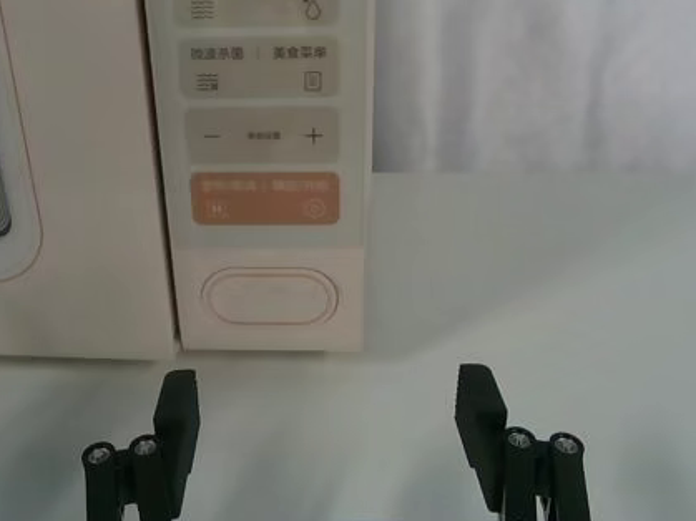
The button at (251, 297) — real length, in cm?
5.6 cm
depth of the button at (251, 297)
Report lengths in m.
0.277 m
